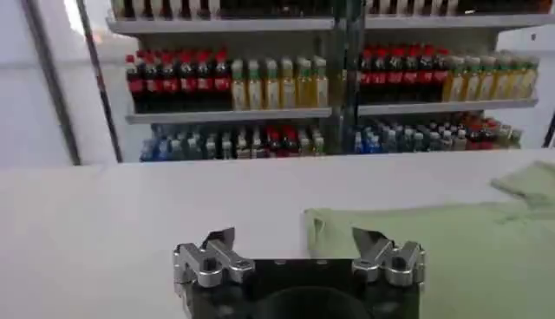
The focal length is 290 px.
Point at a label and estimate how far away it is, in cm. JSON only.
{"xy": [272, 86], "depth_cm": 123.6}
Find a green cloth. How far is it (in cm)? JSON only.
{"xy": [488, 240], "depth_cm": 34.5}
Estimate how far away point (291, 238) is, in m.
0.355
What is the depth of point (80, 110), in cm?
179.8
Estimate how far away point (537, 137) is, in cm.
216.5
